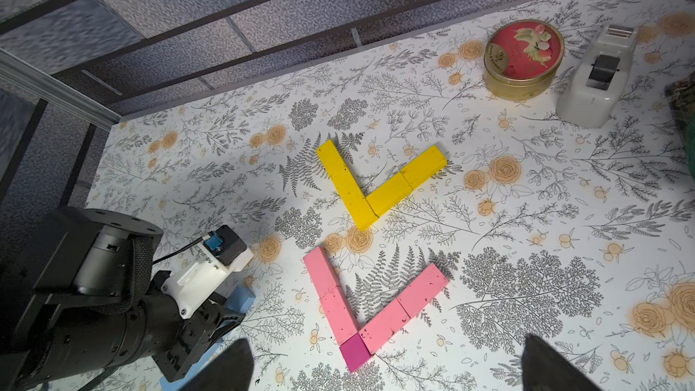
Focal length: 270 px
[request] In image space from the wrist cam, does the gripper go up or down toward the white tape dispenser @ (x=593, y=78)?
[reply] Up
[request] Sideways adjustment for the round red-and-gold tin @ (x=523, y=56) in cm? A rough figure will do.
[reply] 19 cm right
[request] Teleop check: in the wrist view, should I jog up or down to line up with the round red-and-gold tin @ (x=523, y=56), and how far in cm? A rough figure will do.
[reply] 8 cm up
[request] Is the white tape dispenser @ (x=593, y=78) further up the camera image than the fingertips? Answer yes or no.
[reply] Yes
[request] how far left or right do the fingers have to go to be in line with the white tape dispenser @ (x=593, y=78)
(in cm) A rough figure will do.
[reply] 25 cm right
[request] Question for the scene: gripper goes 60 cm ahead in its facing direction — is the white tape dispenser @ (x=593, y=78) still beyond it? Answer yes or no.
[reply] No
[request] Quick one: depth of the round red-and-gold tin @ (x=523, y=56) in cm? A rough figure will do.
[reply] 37 cm
